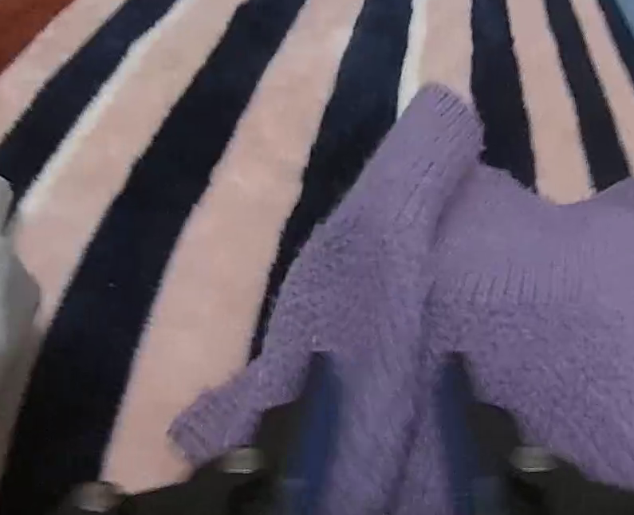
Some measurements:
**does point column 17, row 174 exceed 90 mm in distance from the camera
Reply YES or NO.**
YES.

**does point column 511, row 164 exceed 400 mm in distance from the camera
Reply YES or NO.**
NO.

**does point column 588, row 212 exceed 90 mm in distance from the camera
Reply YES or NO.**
YES.

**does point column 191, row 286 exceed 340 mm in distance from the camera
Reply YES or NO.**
NO.

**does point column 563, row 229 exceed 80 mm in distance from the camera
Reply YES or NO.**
YES.

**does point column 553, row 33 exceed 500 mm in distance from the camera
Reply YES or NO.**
NO.

